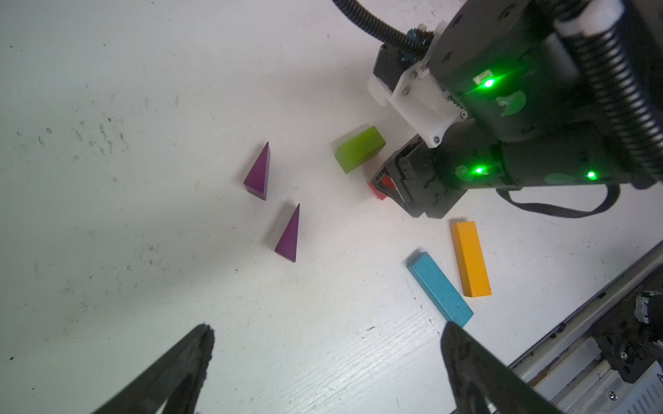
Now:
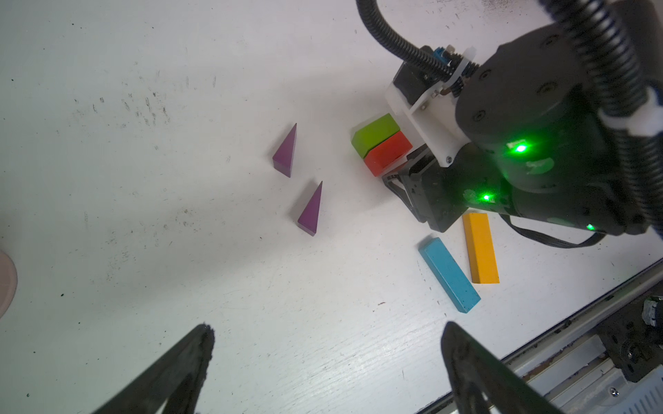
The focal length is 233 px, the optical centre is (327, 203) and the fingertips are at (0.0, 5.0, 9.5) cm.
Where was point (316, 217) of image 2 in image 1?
[295, 242]
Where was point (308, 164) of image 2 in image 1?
[284, 184]
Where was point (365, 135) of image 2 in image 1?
[348, 149]
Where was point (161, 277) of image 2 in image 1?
[126, 326]
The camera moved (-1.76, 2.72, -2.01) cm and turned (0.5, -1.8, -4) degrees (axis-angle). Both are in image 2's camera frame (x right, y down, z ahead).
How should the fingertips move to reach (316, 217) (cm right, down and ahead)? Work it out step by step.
In image 1: (295, 242)
Lens distortion: small
Corrected for the turn = (295, 242) rotated by (-0.5, 1.8, 4) degrees = (300, 242)
Disparity in y = 242 − 217 = 25 px
Pixels from centre = 242 − 203 = 39 px
Depth = (focal length × move down − pixels from centre × move ahead) / disparity = (233 × 2.72 − 39 × (-2.01)) / 25 = (633.76 − (-78.39)) / 25 = 712.15 / 25 = 28.5 cm
Right of the camera = (x − centre x) × depth / focal length = (316 − 327) × 28.5 / 233 = -1.3 cm
Down from the camera = (y − centre y) × depth / focal length = (217 − 203) × 28.5 / 233 = 1.7 cm
Offset = (right, down, depth) − fingertips = (-1.3, 1.7, 28.5) − (0.0, 5.0, 9.5) = (-1.3, -3.3, 19.0) cm
Between the fingers? no
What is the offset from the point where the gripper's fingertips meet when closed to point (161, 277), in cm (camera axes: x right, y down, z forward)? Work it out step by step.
In image 1: (126, 326)
Lens distortion: small, but non-square pixels can throw off triangulation
Depth by eye ≈ 26.6 cm
Right of the camera ≈ -19.1 cm
Down from the camera ≈ 7.9 cm
Offset = (right, down, depth) − fingertips = (-19.1, 7.9, 26.6) − (0.0, 5.0, 9.5) = (-19.1, 2.9, 17.1) cm
Between the fingers? no
